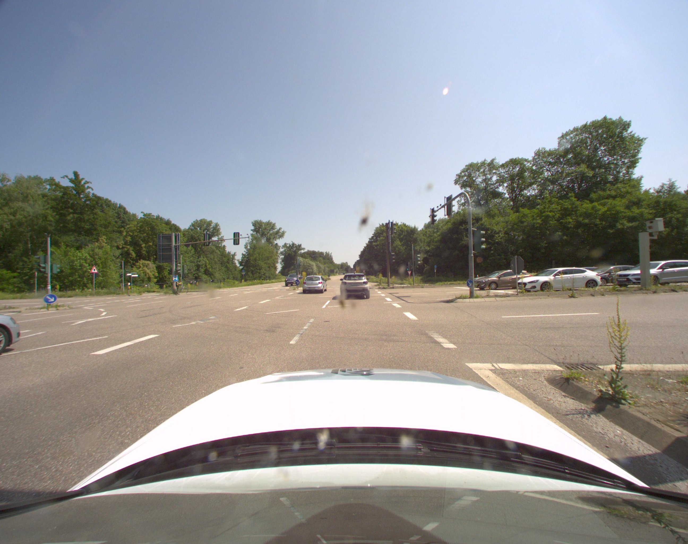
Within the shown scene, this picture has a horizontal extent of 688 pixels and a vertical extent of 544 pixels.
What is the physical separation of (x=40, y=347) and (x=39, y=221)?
64608mm

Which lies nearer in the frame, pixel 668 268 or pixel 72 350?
pixel 72 350

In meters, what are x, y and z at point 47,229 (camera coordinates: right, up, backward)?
(-54.30, 7.35, -46.45)

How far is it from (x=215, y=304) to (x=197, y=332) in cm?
850

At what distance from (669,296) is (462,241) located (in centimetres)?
2865

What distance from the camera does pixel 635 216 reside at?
1147 inches

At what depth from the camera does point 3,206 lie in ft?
152

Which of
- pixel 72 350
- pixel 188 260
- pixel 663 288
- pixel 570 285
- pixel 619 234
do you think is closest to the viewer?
pixel 72 350

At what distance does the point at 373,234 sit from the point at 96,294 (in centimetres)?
5705

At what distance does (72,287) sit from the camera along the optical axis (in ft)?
120

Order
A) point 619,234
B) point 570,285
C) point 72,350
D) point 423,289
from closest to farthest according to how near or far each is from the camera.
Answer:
point 72,350 < point 570,285 < point 423,289 < point 619,234

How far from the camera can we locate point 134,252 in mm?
69295

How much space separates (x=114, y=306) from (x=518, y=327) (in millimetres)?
21829

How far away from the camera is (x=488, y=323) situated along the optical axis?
7188 mm

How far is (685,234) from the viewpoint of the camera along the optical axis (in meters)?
29.8

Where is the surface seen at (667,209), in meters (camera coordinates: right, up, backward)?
(38.23, 7.25, -30.87)

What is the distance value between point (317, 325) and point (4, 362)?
19.9 feet

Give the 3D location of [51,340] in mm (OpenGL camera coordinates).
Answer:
(-7482, -1739, -6469)

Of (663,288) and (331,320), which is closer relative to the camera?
(331,320)

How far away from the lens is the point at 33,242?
4823cm

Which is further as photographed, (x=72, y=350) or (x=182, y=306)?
(x=182, y=306)

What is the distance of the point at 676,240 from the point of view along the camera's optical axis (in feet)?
103

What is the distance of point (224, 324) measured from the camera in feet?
26.2
